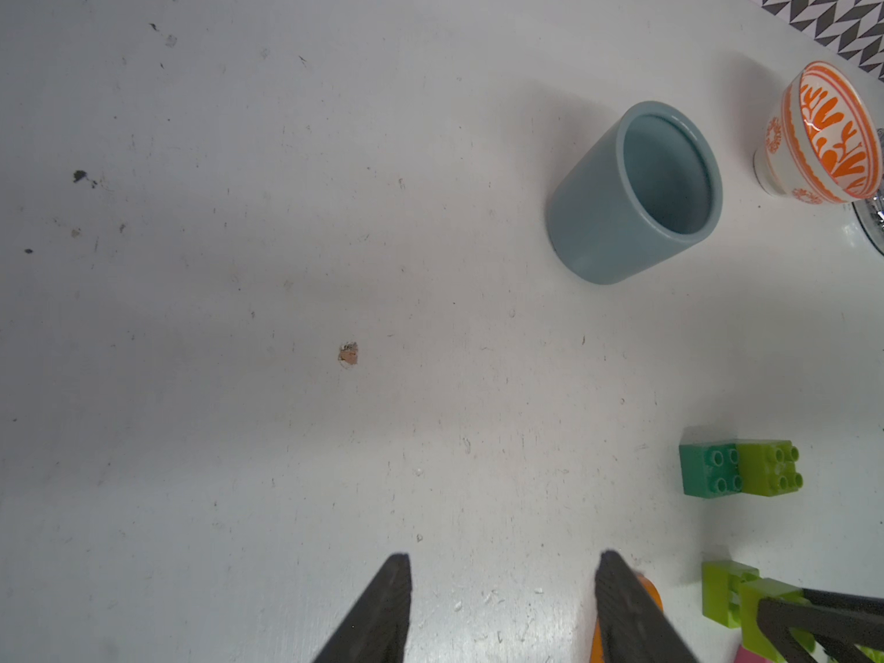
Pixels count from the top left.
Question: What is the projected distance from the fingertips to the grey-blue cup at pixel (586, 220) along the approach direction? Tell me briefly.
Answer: 17 cm forward.

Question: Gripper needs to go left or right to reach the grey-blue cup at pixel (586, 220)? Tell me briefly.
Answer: Right, I think.

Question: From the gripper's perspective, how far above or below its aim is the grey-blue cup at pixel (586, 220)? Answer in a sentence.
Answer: Go 5 cm up.

